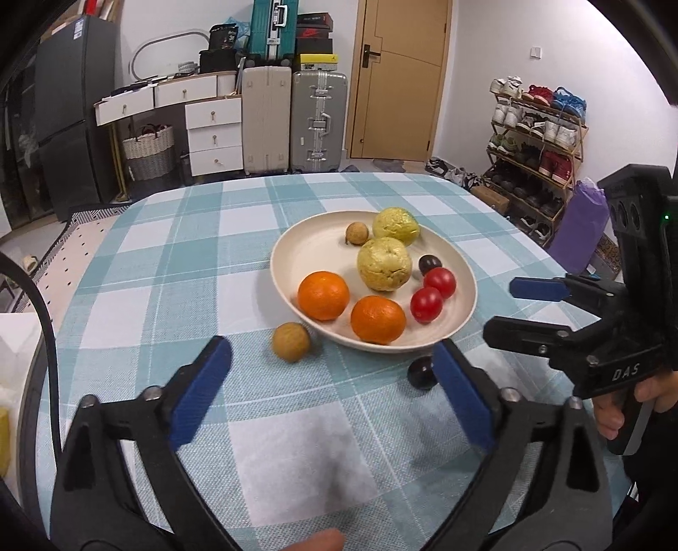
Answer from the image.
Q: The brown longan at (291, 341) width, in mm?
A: Approx. 31 millimeters
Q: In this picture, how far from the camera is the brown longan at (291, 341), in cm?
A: Approx. 18.8 centimeters
